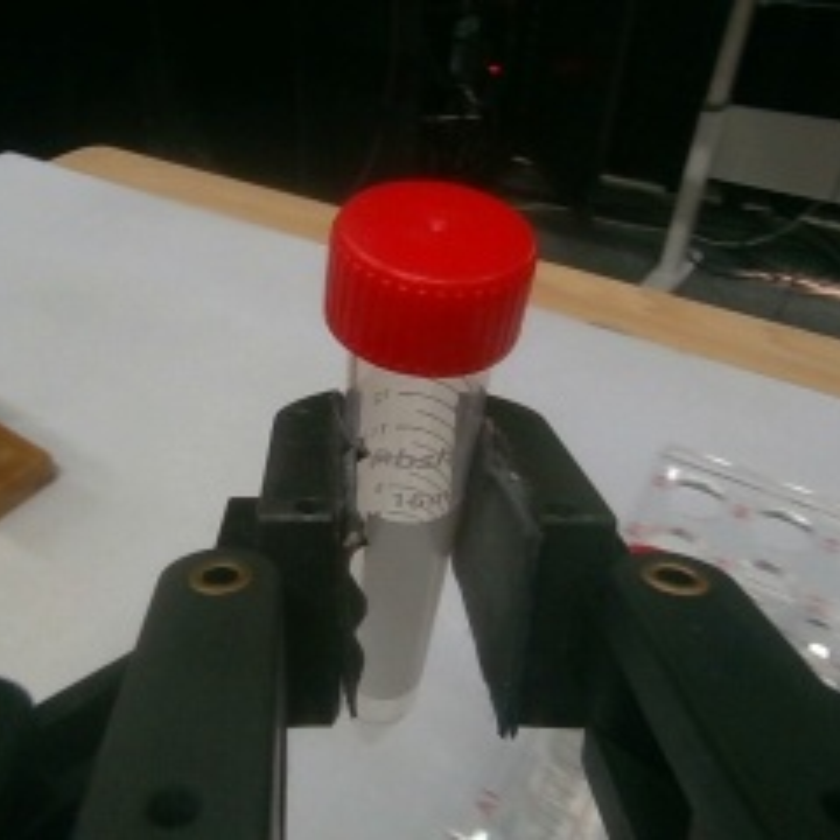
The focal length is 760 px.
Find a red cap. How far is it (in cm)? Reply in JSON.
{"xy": [428, 239], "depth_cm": 6.4}
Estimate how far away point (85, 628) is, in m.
0.284
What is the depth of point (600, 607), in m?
0.072
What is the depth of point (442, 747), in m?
0.244
